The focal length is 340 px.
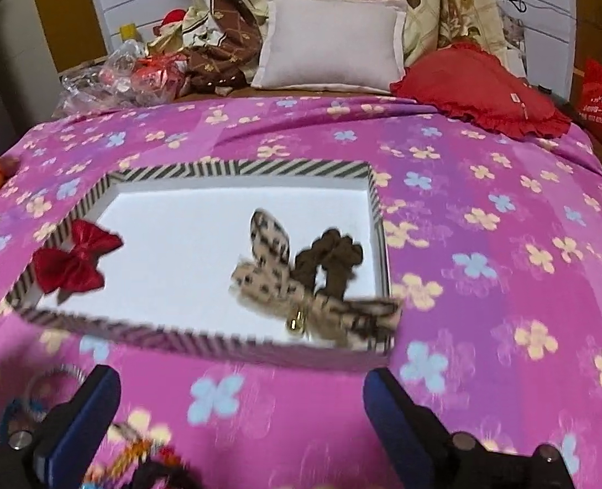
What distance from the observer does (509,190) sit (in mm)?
384

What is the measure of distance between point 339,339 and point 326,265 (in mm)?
74

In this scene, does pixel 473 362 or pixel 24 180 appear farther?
pixel 24 180

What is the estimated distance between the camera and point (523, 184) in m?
0.399

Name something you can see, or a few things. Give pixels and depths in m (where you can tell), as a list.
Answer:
- red bow (73, 261): 0.276 m
- dark scrunchie (310, 274): 0.264 m
- blue hair ring (22, 413)

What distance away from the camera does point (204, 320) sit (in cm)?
24.8

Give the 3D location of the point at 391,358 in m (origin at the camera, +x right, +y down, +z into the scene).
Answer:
(0.065, 0.077, 0.220)

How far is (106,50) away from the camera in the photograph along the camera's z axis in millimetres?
1055

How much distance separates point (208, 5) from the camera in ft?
2.617

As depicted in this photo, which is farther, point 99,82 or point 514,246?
point 99,82

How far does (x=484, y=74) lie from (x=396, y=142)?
35.9 cm

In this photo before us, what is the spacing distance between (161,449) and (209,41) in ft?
3.323

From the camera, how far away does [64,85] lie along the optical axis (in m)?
0.727

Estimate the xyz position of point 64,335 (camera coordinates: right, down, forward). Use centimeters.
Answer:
(-20.4, 7.7, 23.4)

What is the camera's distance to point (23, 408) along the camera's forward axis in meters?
0.174

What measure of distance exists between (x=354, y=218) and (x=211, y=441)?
0.241 meters

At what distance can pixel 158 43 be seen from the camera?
35.83 inches

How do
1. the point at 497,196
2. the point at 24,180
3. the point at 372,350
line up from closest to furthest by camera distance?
the point at 372,350, the point at 497,196, the point at 24,180
